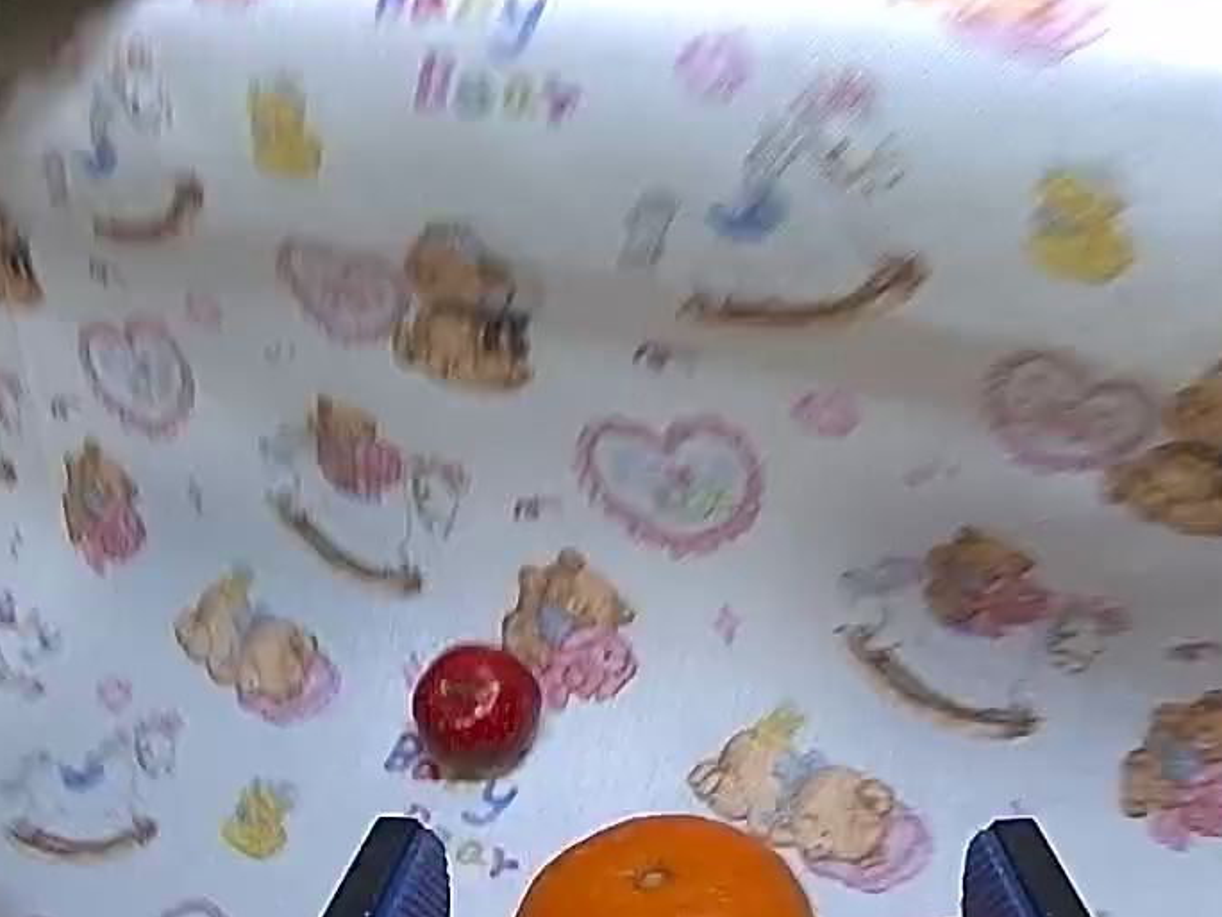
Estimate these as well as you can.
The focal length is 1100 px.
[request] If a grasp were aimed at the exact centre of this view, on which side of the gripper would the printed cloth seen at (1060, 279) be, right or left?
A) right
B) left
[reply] A) right
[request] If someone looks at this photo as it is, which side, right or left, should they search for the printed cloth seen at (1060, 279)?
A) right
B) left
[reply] A) right
